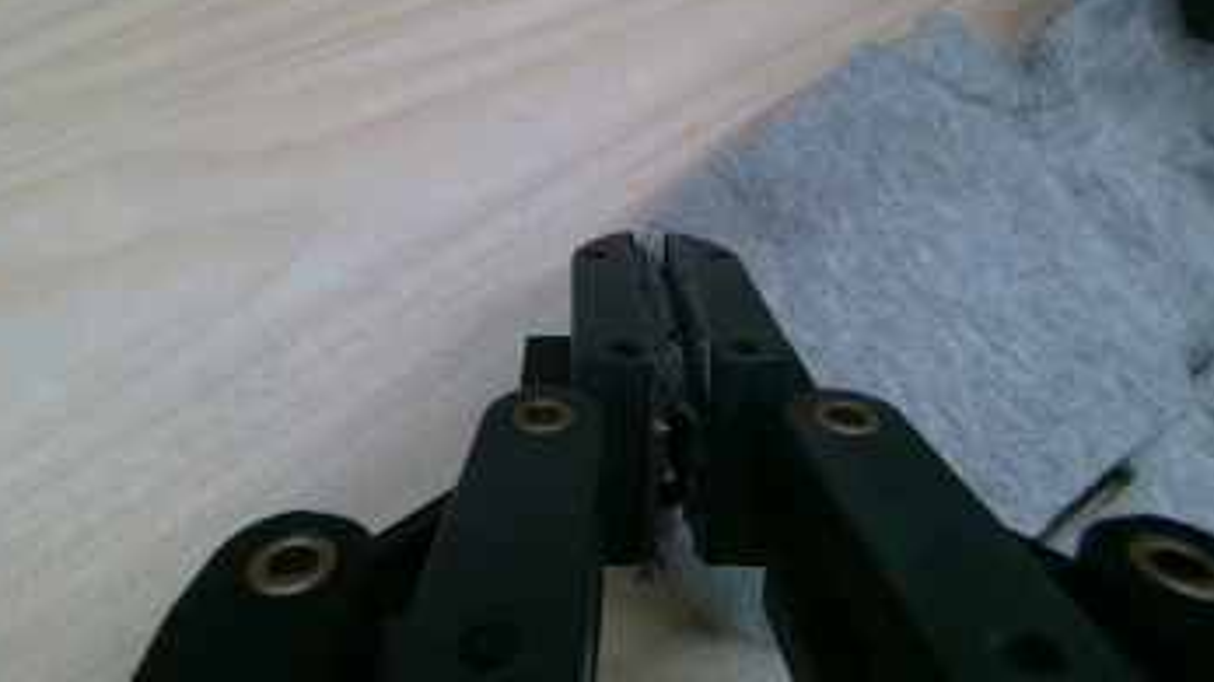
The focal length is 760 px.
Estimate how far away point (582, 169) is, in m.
0.14
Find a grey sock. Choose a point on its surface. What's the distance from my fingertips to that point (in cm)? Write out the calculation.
Where the fingertips would meet: at (649, 313), depth ≈ 11.4 cm
Grey sock: at (1023, 222), depth ≈ 12.2 cm
Ahead = object depth - fingertip depth = 12.2 - 11.4 = 0.8 cm
Right of the fingertips ≈ 6.1 cm
Down from the fingertips ≈ -1.4 cm
Total distance = √(ahead² + right² + down²) = √(0.8² + 6.1² + (-1.4)²) = 6.3 cm
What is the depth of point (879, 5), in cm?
16.2
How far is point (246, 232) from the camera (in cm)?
12.4
